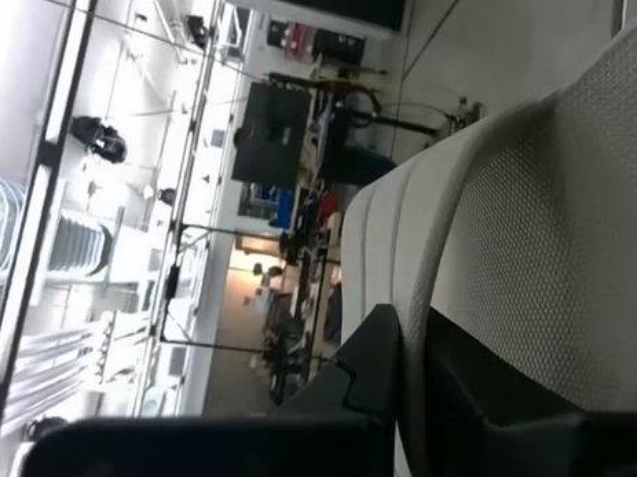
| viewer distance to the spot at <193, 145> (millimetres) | 4824 |
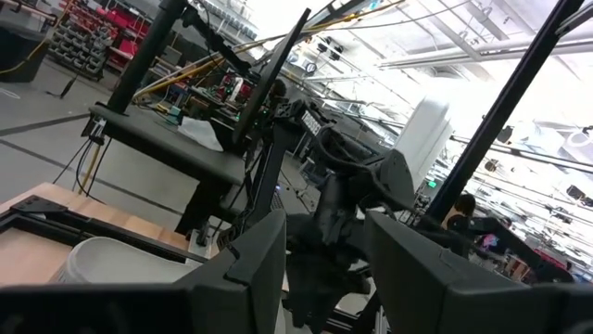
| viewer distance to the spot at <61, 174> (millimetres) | 2251 |
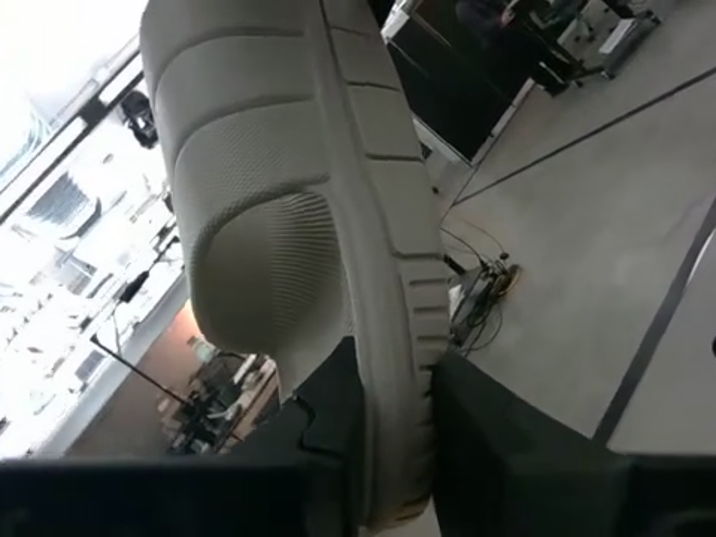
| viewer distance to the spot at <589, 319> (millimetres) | 2133 |
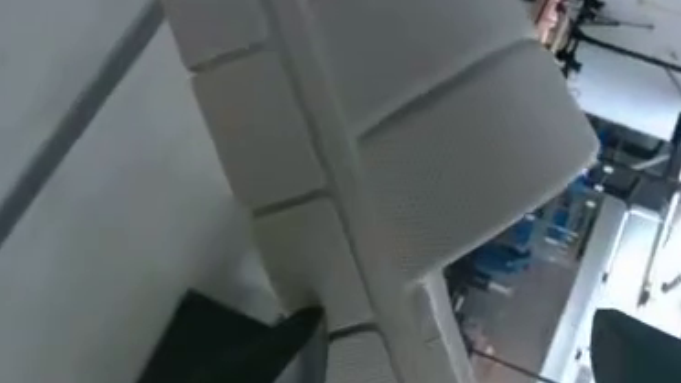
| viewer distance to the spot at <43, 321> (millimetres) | 1925 |
